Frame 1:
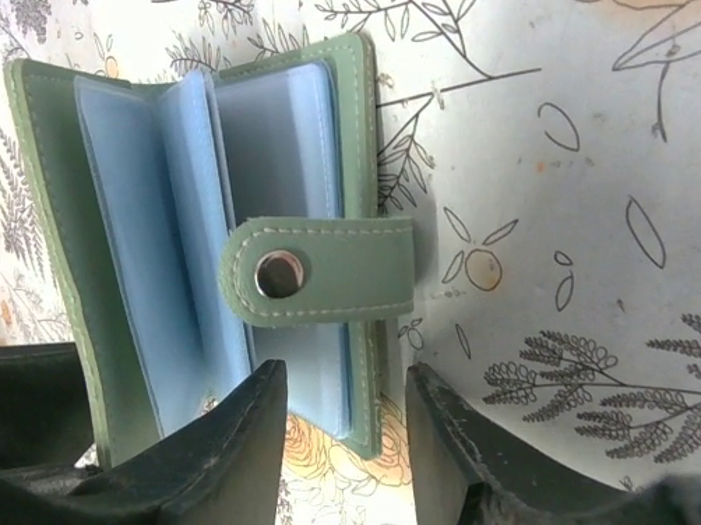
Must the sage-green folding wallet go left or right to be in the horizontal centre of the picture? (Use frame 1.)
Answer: Right
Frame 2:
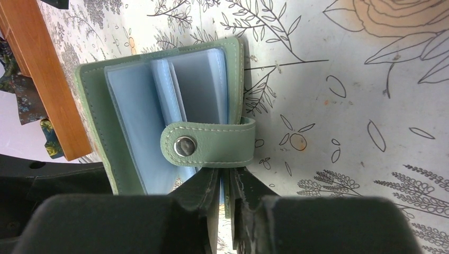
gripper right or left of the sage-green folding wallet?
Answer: Right
